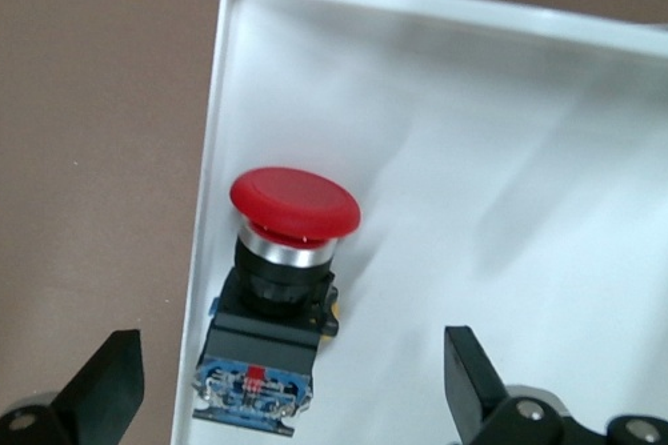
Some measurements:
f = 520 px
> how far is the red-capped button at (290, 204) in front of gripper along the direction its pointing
approx. 5.4 centimeters
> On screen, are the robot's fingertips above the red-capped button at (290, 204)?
no
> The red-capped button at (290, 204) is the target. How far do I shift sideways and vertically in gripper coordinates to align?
left 0.4 centimeters and up 3.1 centimeters
